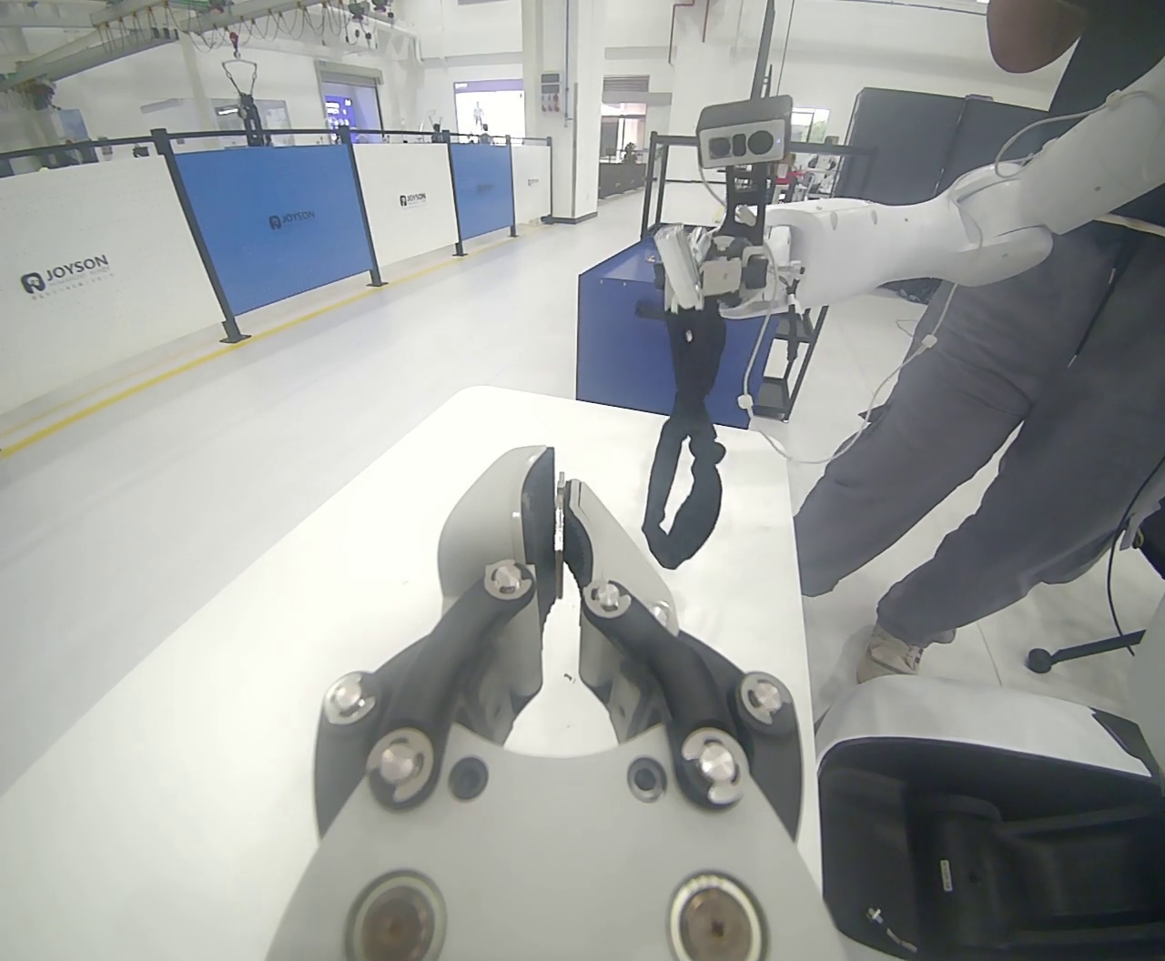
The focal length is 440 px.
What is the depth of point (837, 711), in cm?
70.9
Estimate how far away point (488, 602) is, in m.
0.081
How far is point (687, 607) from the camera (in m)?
0.453
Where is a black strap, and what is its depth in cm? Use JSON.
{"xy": [693, 331], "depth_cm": 30.0}
